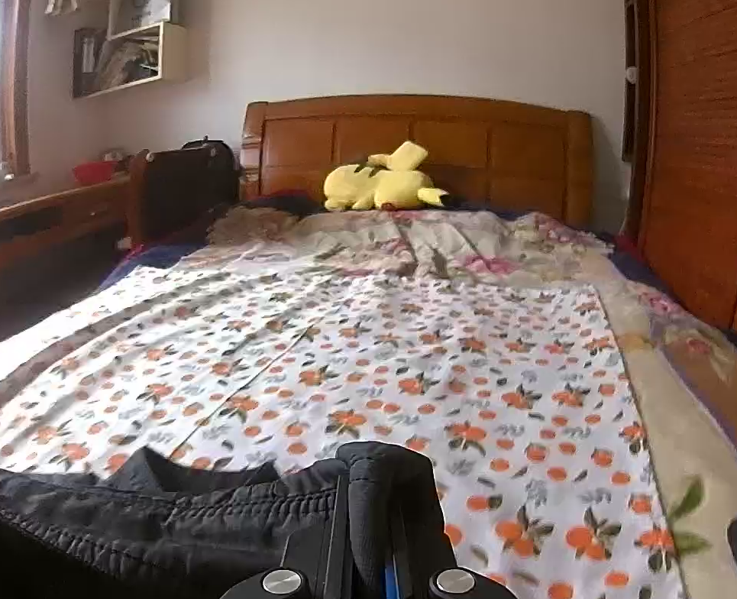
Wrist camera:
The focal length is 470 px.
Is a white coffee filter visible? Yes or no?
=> no
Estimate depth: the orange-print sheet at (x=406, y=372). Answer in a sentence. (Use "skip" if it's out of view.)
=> It's 649 mm away.
